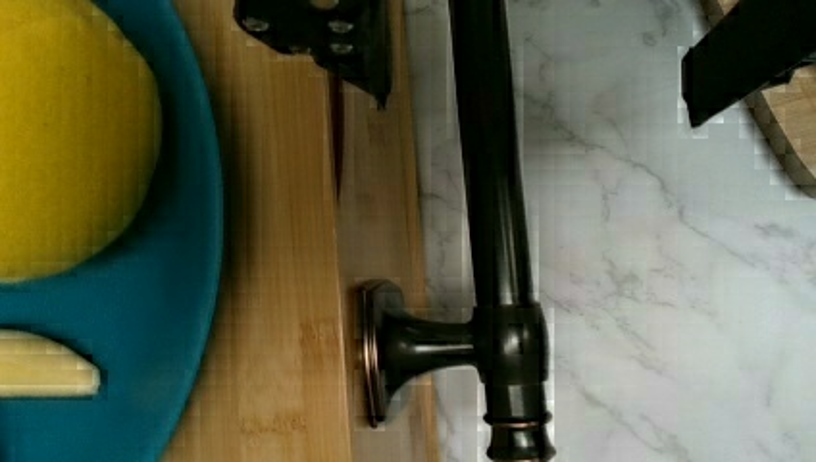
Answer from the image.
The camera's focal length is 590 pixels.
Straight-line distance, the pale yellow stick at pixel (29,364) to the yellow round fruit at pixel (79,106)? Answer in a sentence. The actual distance between the pale yellow stick at pixel (29,364) and the yellow round fruit at pixel (79,106) is close to 9.4 cm.
